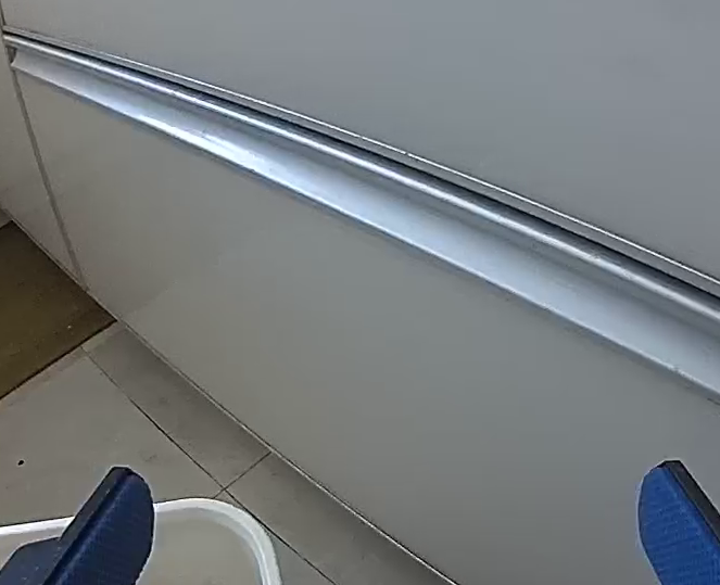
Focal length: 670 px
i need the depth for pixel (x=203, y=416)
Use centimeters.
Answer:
Around 71.8 centimeters.
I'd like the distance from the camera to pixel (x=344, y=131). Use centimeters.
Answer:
Its depth is about 28.6 centimeters.
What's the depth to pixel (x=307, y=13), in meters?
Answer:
0.266 meters or so.
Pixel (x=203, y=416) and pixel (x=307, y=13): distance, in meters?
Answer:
Best guess: 0.539 meters.
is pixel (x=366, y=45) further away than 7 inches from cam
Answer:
yes
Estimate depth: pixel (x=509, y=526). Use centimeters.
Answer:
Approximately 35.9 centimeters.
